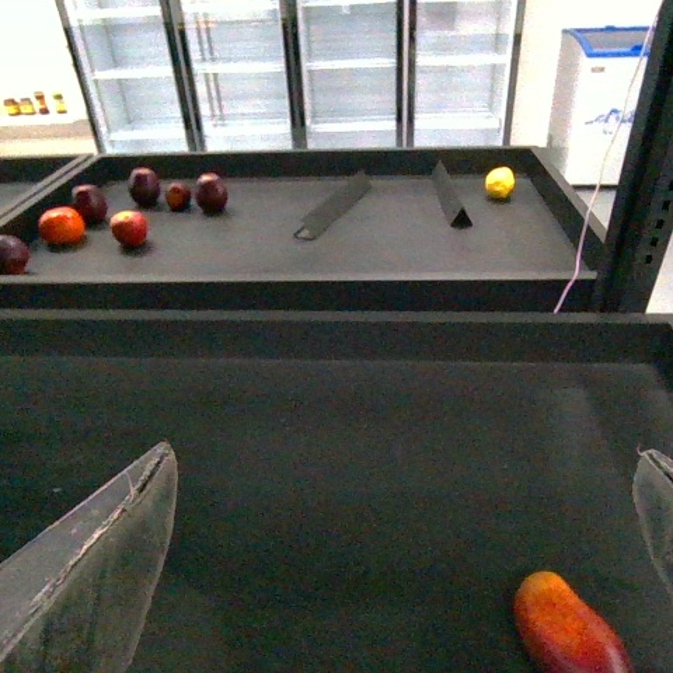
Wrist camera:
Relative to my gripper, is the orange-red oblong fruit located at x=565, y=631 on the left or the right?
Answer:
right
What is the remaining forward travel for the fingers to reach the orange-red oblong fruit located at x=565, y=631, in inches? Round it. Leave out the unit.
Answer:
7
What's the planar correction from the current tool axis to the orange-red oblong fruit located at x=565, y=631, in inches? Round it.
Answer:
right: 6, down: 13
